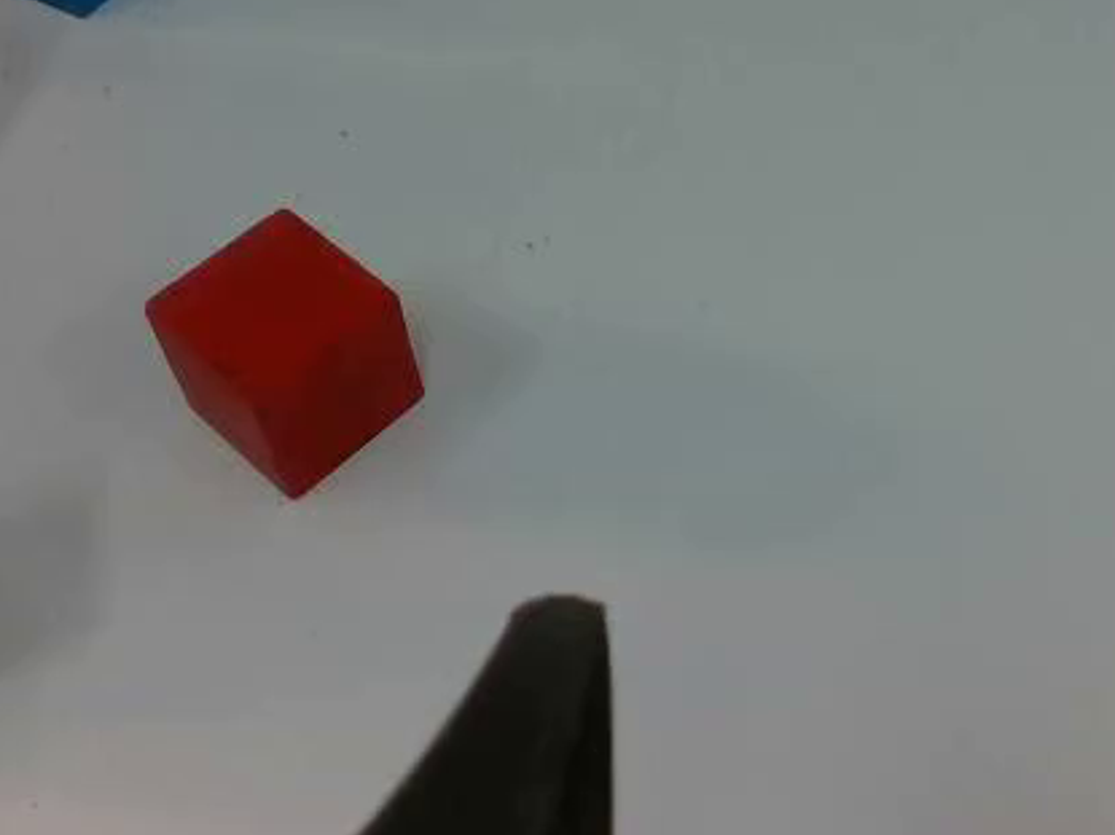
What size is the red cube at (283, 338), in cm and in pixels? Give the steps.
Actual span ≈ 6.6 cm
Edges: (215, 254), (366, 439)
Apparent span = √((366 - 215)² + (439 - 254)²) = 239 px
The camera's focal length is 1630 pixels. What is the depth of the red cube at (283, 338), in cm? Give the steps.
Distance = focal length · actual span / apparent span = 1630 · 6.6 / 239 = 45.0 cm
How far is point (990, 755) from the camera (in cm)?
39.9
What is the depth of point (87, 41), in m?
0.579
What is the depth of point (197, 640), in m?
0.430
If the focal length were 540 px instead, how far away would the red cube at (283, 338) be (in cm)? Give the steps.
Distance = focal length · actual span / apparent span = 540 · 6.6 / 239 = 14.9 cm
